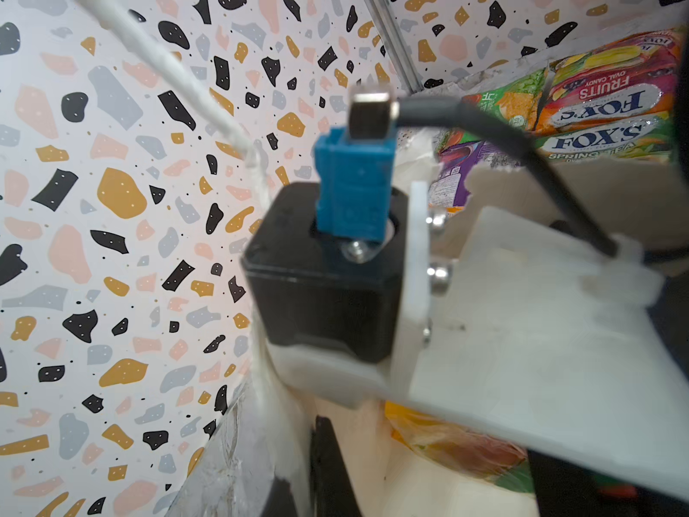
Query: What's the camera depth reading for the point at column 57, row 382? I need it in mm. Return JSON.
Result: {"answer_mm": 354}
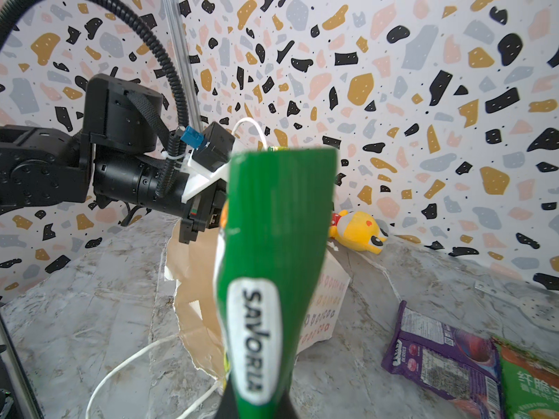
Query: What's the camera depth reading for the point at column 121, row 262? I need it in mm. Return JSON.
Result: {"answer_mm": 587}
